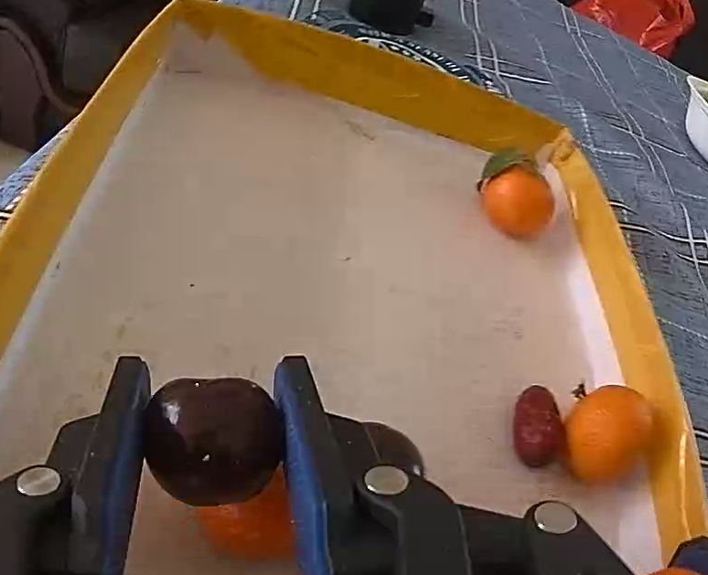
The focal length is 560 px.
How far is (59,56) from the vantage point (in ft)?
3.271

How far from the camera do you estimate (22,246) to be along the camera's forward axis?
13.4 cm

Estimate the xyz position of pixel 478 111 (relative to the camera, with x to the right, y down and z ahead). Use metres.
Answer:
(0.072, -0.094, 0.295)

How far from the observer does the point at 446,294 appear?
9.14 inches

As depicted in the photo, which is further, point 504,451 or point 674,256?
point 674,256

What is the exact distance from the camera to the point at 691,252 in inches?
13.50

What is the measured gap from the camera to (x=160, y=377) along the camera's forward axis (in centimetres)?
16.1

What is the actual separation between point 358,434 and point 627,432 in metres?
0.128

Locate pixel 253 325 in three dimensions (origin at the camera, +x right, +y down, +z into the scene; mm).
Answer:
(-33, 13, 187)

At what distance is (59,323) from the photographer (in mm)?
156

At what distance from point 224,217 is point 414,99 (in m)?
0.136

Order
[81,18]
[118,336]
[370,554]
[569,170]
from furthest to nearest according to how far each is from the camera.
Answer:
[81,18] > [569,170] > [118,336] > [370,554]

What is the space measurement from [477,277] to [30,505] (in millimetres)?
210

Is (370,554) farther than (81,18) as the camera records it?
No

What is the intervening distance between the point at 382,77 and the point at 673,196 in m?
0.266

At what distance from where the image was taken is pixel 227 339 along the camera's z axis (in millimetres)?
179

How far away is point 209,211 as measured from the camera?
211mm
